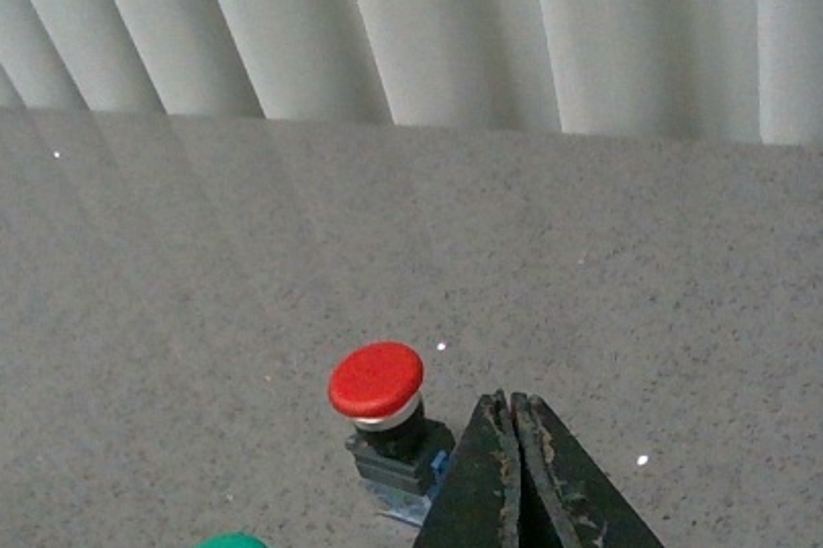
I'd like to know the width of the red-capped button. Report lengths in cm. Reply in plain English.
The real width of the red-capped button is roughly 3.5 centimetres.
